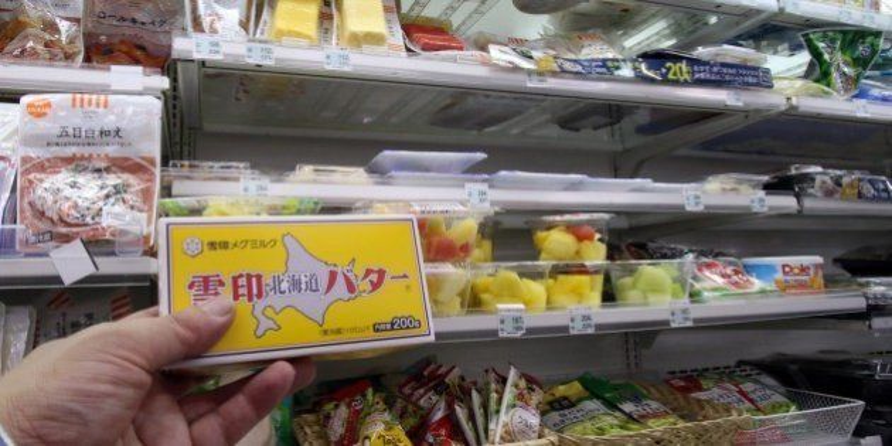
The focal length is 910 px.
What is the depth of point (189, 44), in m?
1.020
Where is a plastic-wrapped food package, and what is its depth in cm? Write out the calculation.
Position in the image: (88, 167)
Endpoints: (53, 245), (118, 95)
Size in the image = sqrt((118 - 53)**2 + (245 - 95)**2) = 163 px
Physical size ~ 17.5 cm
Distance = focal length * physical size / size in the image = 910 * 17.5 / 163 = 97.7 cm
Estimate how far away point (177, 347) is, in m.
0.746
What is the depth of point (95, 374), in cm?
73.6
